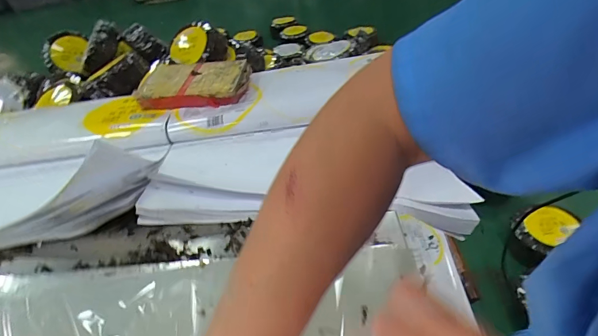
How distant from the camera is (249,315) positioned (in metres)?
0.198

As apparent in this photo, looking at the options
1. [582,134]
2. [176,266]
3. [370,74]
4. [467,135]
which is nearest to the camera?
[582,134]

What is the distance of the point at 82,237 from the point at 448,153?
496 millimetres

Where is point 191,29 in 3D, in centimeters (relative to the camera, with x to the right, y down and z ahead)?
(-42.4, -54.8, 149.8)

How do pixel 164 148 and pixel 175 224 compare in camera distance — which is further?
pixel 164 148

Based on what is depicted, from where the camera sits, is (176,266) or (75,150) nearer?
(176,266)

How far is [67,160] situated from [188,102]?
0.226m

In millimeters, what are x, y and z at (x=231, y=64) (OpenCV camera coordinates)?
(-141, -216, 790)

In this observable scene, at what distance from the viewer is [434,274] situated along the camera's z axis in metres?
0.821

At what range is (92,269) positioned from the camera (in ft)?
1.526

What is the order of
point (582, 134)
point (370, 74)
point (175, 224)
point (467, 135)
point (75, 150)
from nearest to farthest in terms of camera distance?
point (582, 134) → point (467, 135) → point (370, 74) → point (175, 224) → point (75, 150)

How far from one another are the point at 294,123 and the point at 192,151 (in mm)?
181

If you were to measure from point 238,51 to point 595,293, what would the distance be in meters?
1.703

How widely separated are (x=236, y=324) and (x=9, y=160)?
0.669m

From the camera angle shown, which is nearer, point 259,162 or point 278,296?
point 278,296

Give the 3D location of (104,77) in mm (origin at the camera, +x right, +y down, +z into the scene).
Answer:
(-592, -277, 1158)

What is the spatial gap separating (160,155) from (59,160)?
0.569 ft

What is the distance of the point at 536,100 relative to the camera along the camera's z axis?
0.664 ft

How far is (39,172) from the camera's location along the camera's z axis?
2.163 ft

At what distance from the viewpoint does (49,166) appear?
653 mm

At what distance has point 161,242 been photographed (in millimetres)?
495

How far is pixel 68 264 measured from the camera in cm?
49.2

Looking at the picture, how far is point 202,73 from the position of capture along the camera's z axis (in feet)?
2.501
